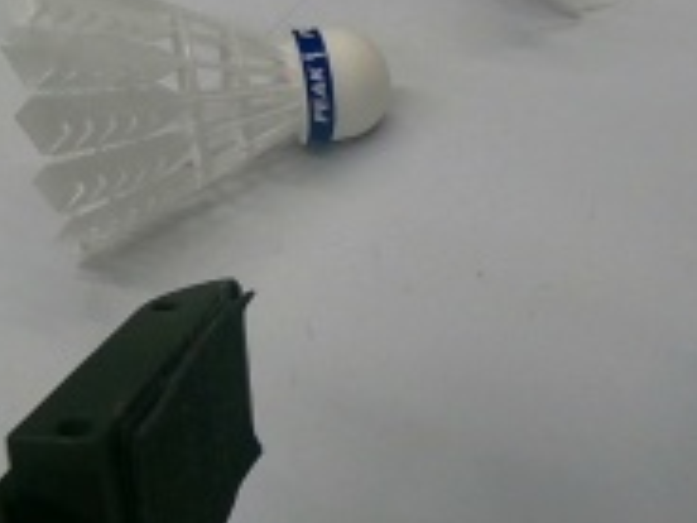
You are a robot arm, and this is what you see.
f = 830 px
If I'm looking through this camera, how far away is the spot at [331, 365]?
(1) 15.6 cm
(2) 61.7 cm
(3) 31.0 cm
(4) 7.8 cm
(1)

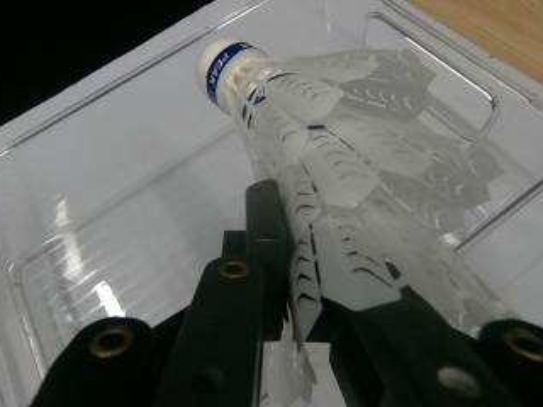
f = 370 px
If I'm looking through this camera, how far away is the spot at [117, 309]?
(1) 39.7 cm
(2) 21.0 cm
(2)

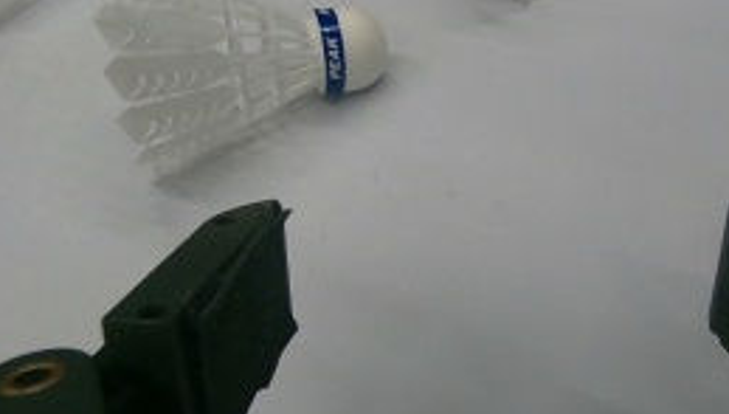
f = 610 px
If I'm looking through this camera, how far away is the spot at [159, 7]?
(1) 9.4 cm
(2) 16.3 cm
(2)

